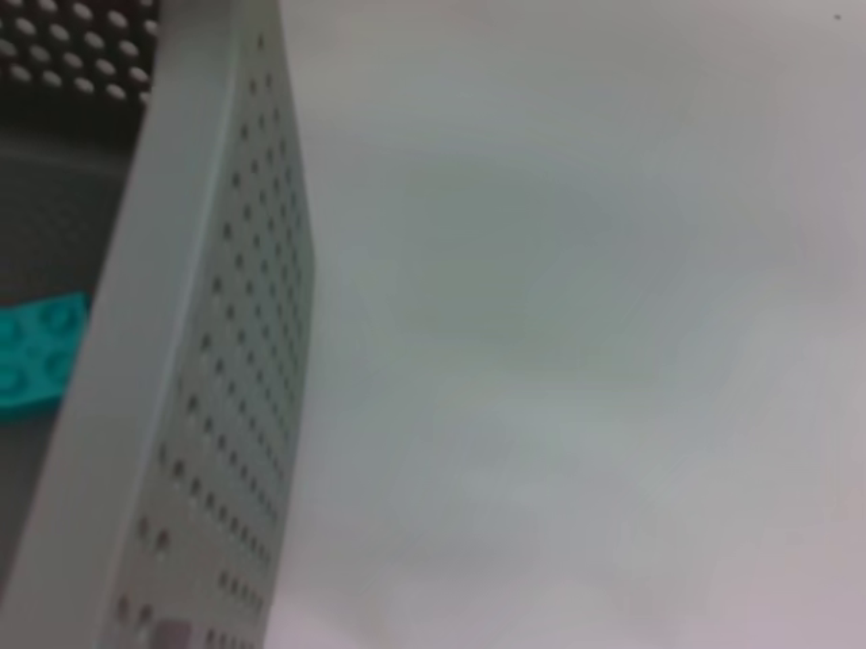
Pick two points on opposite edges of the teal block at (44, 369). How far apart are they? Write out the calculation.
Real size: about 3.2 cm
Endpoints: (44, 299), (44, 410)
Apparent size = 410 - 299 = 111 px
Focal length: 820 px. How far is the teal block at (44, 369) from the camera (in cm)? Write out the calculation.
Depth = focal length * real size / apparent size = 820 * 3.2 / 111 = 23.6 cm
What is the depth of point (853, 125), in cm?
29.4
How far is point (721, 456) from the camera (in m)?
0.243
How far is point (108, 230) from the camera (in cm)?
26.4
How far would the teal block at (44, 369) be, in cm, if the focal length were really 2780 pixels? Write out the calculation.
Depth = focal length * real size / apparent size = 2780 * 3.2 / 111 = 80.1 cm
